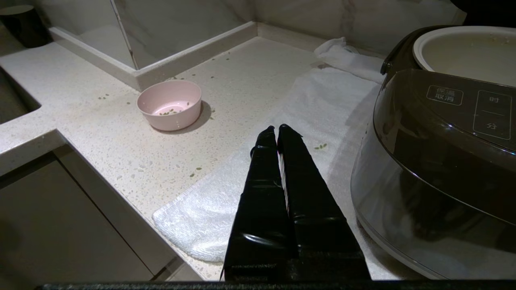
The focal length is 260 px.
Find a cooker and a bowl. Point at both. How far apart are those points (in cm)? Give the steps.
Cooker: pixel (435, 169), depth ≈ 17.8 cm
Bowl: pixel (169, 104), depth ≈ 53.4 cm
Difference across the image ≈ 32.6 cm
Depth difference = 53.4 - 17.8 = 35.6 cm
Straight-line distance = √(difference across the image² + depth difference²) = √(32.6² + 35.6²) = 48.3 cm
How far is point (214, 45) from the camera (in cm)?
68.9
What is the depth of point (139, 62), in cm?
56.1
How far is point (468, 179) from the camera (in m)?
0.165
